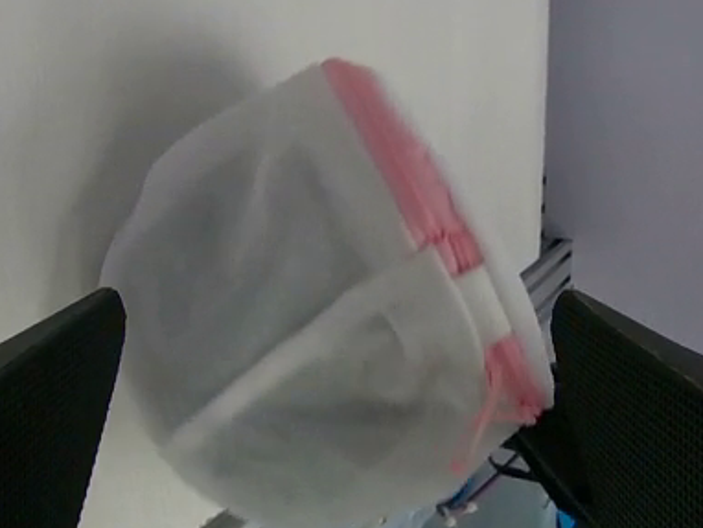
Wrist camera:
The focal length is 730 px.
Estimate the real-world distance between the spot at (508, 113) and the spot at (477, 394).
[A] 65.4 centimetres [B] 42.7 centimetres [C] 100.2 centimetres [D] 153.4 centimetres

B

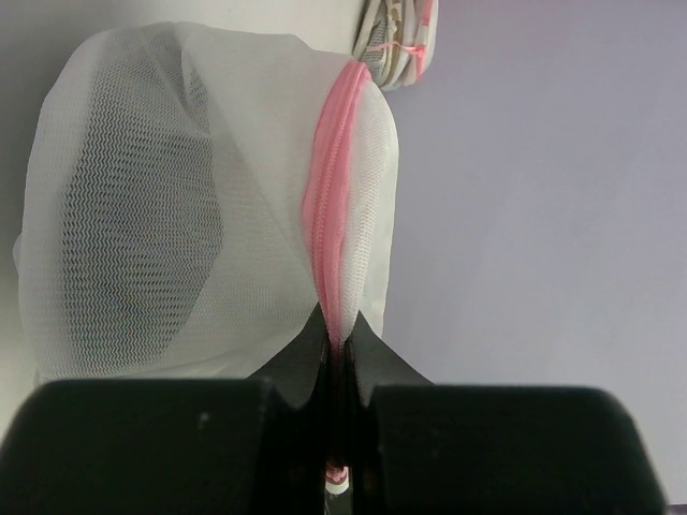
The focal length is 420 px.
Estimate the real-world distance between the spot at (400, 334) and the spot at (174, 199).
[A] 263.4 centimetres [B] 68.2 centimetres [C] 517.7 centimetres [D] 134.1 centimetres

B

